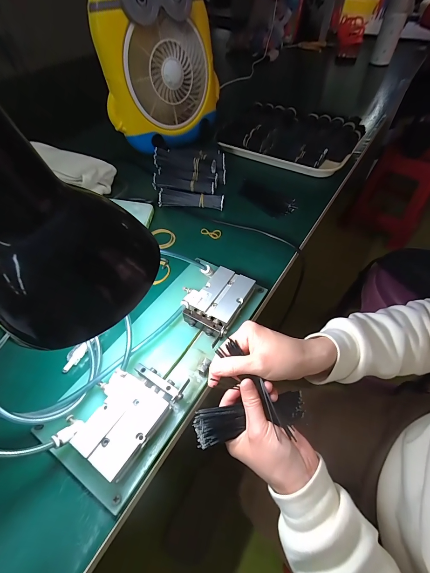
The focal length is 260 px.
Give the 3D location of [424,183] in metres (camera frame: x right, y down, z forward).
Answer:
(1.012, -0.495, 1.239)

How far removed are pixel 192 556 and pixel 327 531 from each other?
29.68 inches

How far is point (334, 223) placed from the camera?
162.9cm

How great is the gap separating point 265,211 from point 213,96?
0.351 metres

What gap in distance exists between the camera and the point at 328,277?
174.8cm

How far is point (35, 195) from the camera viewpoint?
5.58 inches

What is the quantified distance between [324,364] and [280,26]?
1638 mm

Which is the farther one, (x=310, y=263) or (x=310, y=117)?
(x=310, y=263)

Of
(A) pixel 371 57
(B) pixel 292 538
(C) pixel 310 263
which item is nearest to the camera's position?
(B) pixel 292 538

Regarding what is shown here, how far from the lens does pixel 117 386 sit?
0.853 feet

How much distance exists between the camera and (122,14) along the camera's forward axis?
1.473 ft

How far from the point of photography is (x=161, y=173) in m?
0.505

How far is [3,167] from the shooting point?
0.418 ft

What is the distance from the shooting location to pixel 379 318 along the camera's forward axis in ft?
1.034

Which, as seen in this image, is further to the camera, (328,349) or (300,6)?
(300,6)

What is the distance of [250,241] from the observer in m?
0.422

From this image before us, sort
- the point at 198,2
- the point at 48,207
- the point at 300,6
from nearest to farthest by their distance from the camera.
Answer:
the point at 48,207 < the point at 198,2 < the point at 300,6

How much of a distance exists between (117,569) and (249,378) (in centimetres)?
77.3

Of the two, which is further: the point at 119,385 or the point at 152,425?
the point at 119,385

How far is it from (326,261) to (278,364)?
163.8 cm

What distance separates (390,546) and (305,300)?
1.517 m

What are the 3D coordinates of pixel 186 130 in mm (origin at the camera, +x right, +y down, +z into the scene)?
(-65, -355, 613)

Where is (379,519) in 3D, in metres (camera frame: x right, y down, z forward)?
(0.219, 0.308, 0.322)
